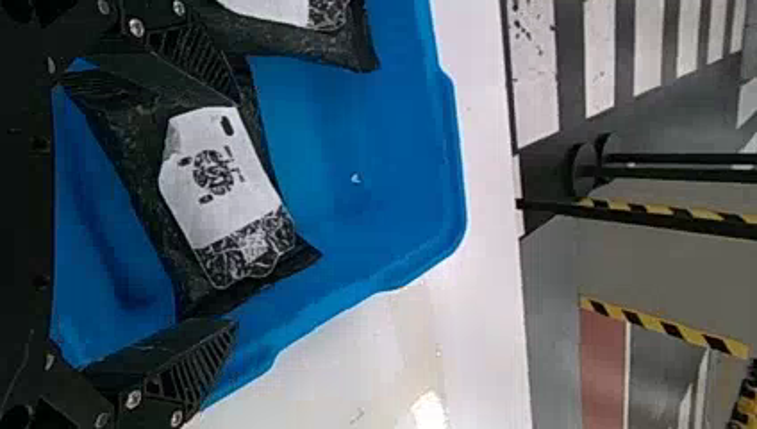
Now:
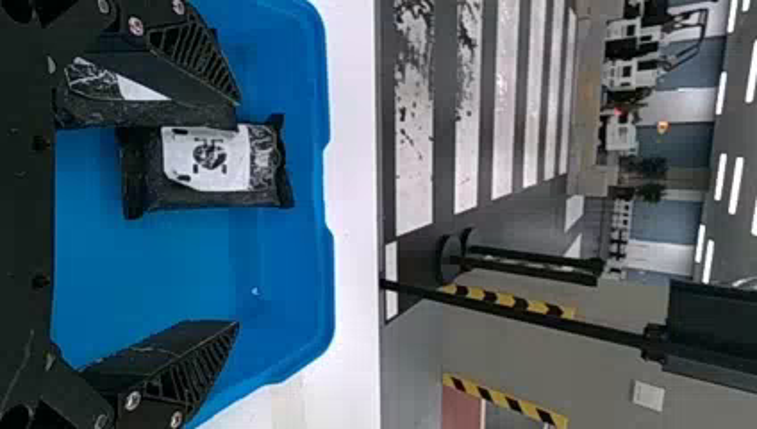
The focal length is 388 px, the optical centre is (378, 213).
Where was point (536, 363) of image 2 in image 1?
[703, 284]
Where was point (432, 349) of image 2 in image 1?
[567, 271]
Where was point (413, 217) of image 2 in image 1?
[536, 125]
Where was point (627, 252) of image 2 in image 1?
out of view
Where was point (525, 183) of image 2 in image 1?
[680, 71]
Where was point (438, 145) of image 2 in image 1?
[561, 36]
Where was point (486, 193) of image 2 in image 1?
[626, 90]
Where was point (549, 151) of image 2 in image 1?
[714, 24]
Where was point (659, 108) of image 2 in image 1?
out of view
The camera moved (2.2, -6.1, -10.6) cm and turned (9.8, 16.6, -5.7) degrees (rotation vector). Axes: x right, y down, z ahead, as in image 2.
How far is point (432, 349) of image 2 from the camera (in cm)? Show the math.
In image 1: (567, 271)
Lens distortion: small
Without the rotation = (567, 271) rotated by (-9.8, -16.6, 5.7) degrees = (438, 346)
Shift in x = 438 - 432 = 6 px, too small to triangulate
Estimated depth ≈ 251.5 cm
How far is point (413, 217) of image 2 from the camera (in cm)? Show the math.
In image 1: (536, 125)
Lens distortion: small
Without the rotation = (536, 125) rotated by (-9.8, -16.6, 5.7) degrees = (418, 206)
Shift in y = 206 - 217 = -11 px
Pixels from centre = 206 - 213 = -7 px
Depth = (focal length · move down - pixels from centre · move ahead) / shift = (388 · (-6.1) - (-7) · (-10.6)) / (-11) = (-2366.8 - 74.2) / (-11) = -2441 / (-11) = 221.9 cm
